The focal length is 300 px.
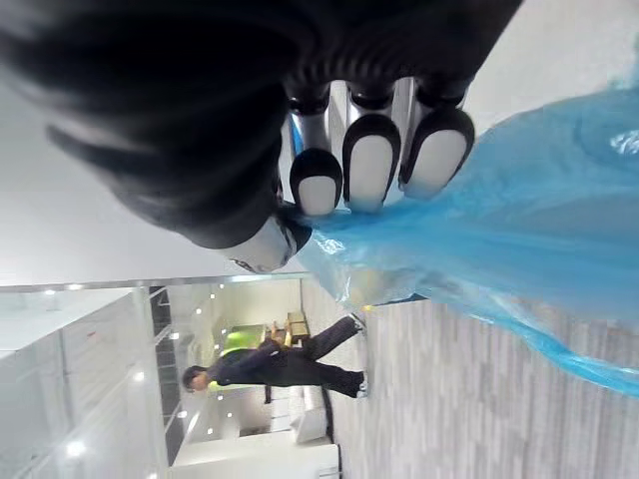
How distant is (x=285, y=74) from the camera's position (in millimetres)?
51

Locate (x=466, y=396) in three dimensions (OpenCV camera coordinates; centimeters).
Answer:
(63.1, 58.9, 120.6)

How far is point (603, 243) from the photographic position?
94 mm

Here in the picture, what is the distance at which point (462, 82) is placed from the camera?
0.074 meters

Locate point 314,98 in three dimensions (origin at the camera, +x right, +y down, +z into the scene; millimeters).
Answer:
(1, -43, 86)

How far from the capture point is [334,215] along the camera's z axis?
0.110 metres

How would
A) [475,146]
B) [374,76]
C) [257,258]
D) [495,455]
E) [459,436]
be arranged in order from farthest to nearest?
[459,436], [495,455], [475,146], [257,258], [374,76]

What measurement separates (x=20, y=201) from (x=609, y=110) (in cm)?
164.9

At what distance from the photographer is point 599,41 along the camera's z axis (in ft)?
1.080

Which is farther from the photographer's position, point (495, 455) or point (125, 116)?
point (495, 455)

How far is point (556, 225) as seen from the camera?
0.330ft

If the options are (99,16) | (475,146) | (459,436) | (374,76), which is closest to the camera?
(99,16)

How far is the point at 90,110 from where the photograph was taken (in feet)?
0.139

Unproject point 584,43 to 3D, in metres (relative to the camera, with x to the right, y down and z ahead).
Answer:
(0.319, -0.239, 0.340)

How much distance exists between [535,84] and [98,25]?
53.4 cm

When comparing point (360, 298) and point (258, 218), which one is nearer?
point (258, 218)

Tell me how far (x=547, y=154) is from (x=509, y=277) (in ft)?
0.226

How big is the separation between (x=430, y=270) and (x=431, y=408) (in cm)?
167.2

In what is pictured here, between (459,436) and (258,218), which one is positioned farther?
(459,436)

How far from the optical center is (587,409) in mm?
739

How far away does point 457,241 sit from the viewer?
0.103 m
